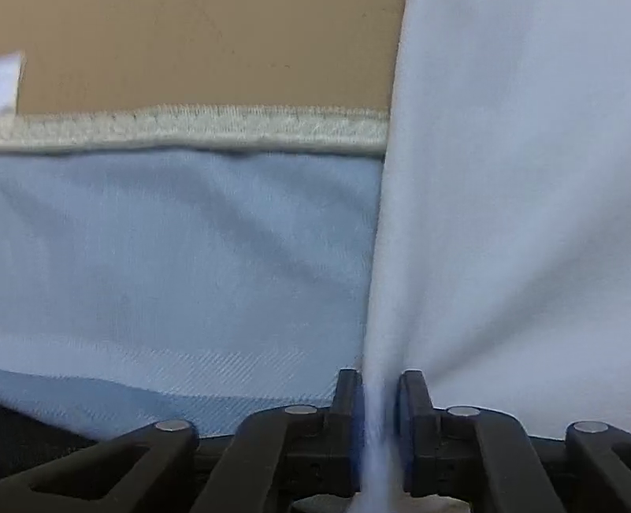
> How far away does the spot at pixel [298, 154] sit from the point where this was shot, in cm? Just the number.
20.1
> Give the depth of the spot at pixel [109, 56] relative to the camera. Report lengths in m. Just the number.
0.225
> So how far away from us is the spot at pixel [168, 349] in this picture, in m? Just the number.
0.189
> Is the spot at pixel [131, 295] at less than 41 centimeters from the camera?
Yes
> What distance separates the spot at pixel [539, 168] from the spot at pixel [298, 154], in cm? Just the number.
8.0
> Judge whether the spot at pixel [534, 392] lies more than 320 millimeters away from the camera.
No
